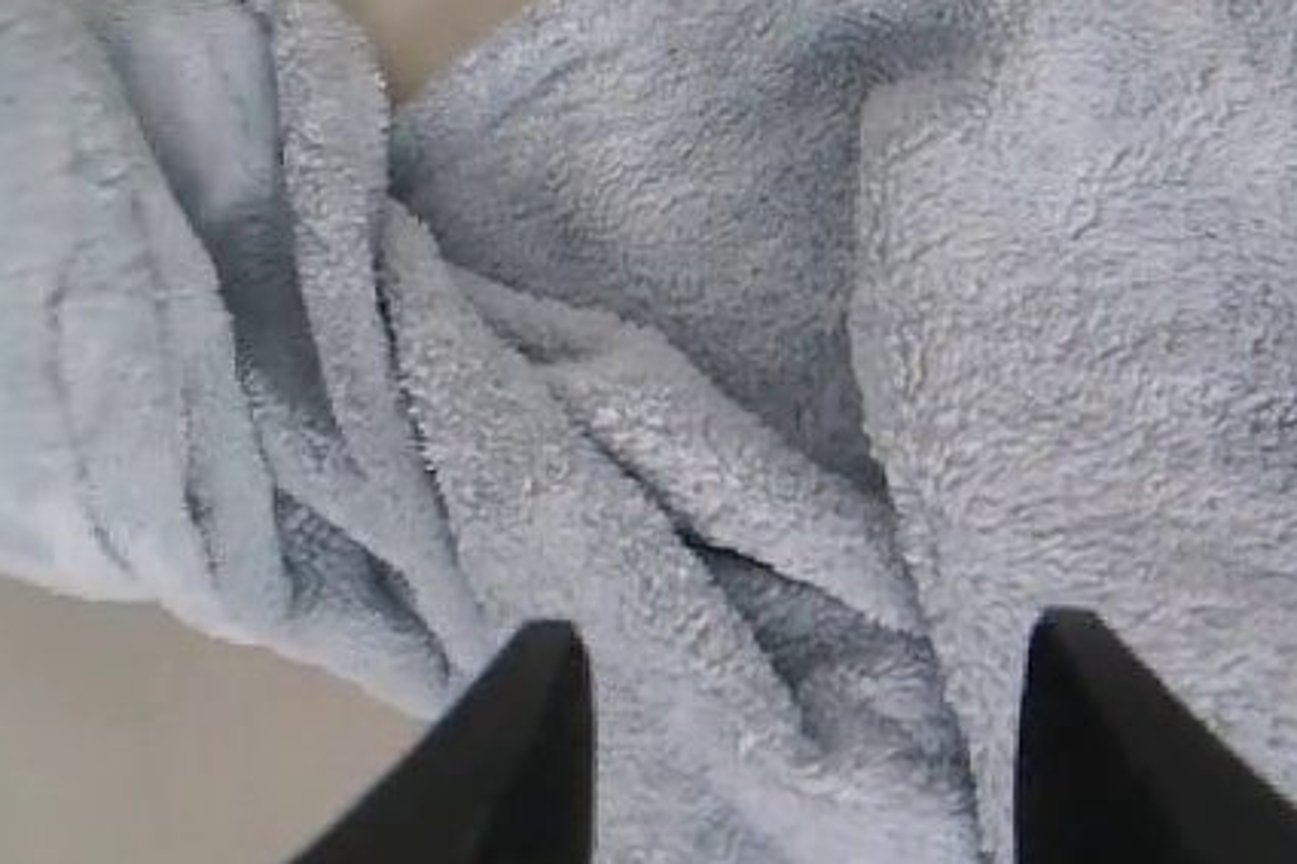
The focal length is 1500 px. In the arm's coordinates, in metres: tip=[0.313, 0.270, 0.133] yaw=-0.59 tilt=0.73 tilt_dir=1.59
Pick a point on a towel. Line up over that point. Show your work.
Towel: pixel (959, 239)
Where the gripper would land: (1182, 691)
Offset right in the picture ≈ -0.027 m
Offset up in the picture ≈ 0.071 m
Picture right, in the arm's axes = (cos(yaw), sin(yaw)) = (cos(-0.59), sin(-0.59)) = (0.831, -0.556)
Picture up, in the arm's axes = (-sin(yaw), cos(yaw)) = (0.556, 0.831)
Move = offset right × picture right + offset up × picture up = -0.027 × (0.831, -0.556) + 0.071 × (0.556, 0.831) = (0.017, 0.074) m
Goal = tip + move = (0.313, 0.270) + (0.017, 0.074) = (0.330, 0.344) m
Length of the move = √(0.017² + 0.074²) = 0.076 m
Already lined up (within 0.02 m)? 0.076 ≥ 0.02, so no
